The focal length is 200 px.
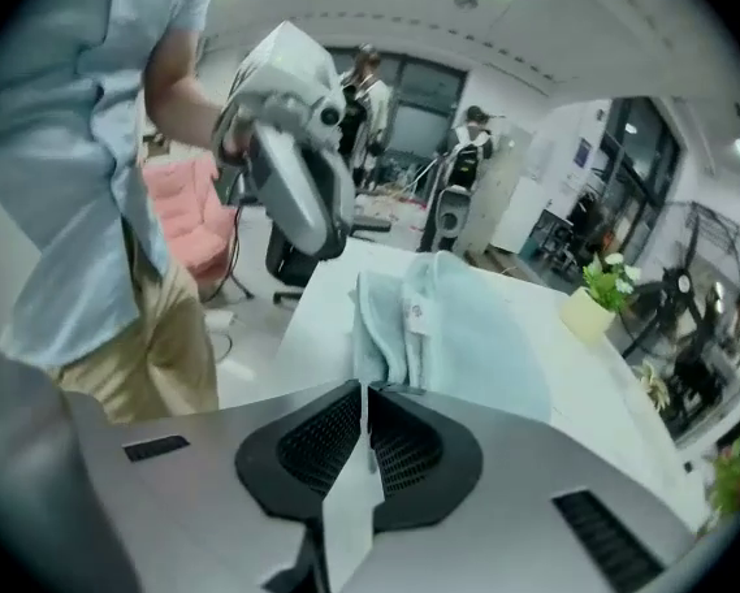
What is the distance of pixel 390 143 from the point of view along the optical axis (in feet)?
8.132

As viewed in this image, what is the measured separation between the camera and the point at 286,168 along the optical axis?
0.104 metres

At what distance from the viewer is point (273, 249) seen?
80.6 centimetres

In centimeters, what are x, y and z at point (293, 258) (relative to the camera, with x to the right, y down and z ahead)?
(-36.3, -18.0, 87.8)

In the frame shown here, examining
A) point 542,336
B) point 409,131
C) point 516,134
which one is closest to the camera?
point 542,336

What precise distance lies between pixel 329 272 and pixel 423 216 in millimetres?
2476

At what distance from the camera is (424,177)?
2.649 meters

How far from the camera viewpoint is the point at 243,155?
124 mm

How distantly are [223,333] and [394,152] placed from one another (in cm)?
312.1

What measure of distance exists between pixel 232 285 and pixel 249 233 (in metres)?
0.880

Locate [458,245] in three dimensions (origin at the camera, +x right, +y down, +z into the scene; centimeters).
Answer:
(124.0, -70.9, 256.2)

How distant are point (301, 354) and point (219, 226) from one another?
112.5 centimetres

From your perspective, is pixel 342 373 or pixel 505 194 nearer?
pixel 342 373

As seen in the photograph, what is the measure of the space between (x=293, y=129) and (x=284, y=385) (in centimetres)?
20.7

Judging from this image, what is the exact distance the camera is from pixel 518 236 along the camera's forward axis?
2.307 metres

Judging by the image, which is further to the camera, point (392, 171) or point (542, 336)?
point (392, 171)

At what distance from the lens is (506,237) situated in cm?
236.1

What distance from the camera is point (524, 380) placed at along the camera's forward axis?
193mm

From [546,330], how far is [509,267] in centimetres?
242.1

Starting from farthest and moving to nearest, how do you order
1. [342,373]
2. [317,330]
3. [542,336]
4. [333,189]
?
[542,336] → [317,330] → [342,373] → [333,189]

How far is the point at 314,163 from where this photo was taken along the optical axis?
144 mm

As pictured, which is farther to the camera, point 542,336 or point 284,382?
point 542,336

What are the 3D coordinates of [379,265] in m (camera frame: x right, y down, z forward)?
(0.015, -0.051, 0.327)
